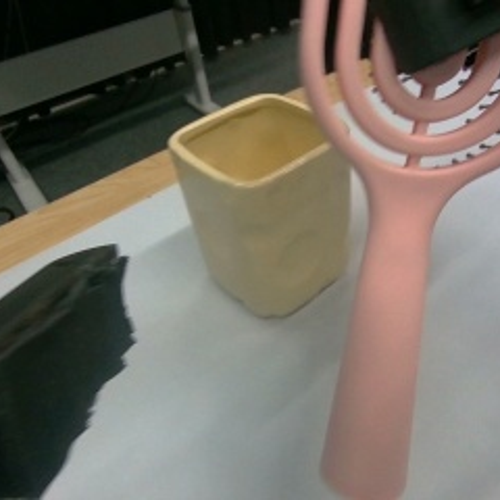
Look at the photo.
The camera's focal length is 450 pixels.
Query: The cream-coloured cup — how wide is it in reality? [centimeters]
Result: Maybe 9.7cm.
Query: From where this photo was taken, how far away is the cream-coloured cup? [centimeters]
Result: Looks like 25.8cm.
